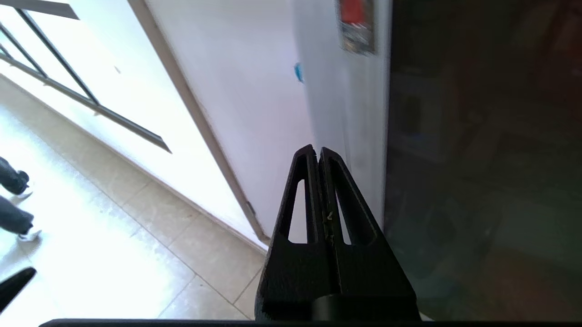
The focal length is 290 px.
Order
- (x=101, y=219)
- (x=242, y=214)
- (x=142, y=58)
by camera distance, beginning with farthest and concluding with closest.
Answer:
(x=101, y=219), (x=242, y=214), (x=142, y=58)

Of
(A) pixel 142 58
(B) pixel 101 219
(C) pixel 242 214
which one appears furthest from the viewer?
(B) pixel 101 219

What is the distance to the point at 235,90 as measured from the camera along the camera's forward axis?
0.767 meters

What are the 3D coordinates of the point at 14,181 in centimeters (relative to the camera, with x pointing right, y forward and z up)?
(-232.6, 245.6, -15.1)

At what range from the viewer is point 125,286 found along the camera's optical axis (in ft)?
5.620

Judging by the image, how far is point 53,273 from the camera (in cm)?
190.4

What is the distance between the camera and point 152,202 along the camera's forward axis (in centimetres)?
209.8

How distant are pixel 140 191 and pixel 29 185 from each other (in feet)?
4.044

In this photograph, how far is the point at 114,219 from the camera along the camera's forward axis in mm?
2074

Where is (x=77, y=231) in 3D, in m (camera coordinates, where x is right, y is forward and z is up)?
(-1.523, 2.080, -0.484)

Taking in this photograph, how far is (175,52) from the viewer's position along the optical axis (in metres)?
0.835

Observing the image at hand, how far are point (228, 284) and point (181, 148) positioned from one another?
2.584ft

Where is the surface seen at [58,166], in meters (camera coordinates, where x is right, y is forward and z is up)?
(-2.125, 2.660, -0.023)

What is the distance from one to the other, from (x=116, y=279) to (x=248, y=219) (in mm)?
1006

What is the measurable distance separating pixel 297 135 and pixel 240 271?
1145 mm

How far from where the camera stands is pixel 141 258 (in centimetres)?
181.3

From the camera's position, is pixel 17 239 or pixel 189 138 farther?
pixel 17 239

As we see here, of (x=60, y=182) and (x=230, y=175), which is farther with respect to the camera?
(x=60, y=182)

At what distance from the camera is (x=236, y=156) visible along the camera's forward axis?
1.071 m

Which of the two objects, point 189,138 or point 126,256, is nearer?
point 189,138

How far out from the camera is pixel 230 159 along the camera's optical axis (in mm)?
1120

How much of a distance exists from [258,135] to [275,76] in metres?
0.253

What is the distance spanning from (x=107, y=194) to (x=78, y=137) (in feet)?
3.580
